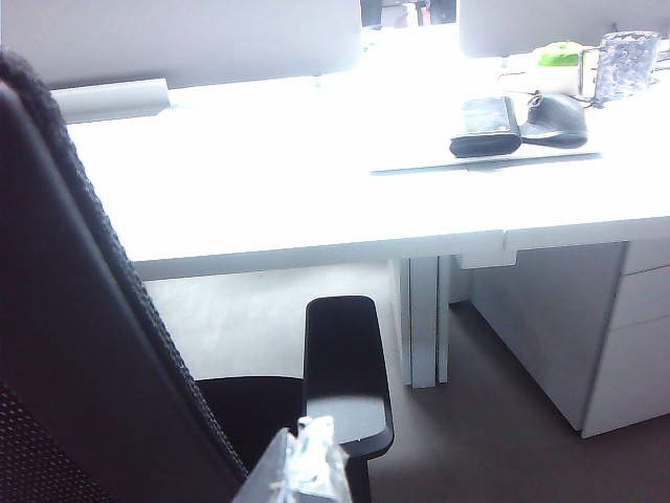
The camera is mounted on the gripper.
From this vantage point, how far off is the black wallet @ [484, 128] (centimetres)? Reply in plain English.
In this image, the depth of the black wallet @ [484, 128] is roughly 61.5 centimetres.
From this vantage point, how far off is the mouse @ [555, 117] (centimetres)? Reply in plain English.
In this image, the depth of the mouse @ [555, 117] is roughly 68.1 centimetres.
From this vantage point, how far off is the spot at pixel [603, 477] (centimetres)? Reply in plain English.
In this image, the depth of the spot at pixel [603, 477] is roughly 104.1 centimetres.
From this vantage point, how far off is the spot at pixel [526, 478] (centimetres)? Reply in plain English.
In this image, the depth of the spot at pixel [526, 478] is roughly 104.8 centimetres.
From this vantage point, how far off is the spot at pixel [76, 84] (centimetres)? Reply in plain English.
In this image, the depth of the spot at pixel [76, 84] is roughly 103.5 centimetres.
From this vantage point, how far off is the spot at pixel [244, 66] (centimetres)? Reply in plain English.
In this image, the depth of the spot at pixel [244, 66] is roughly 106.6 centimetres.
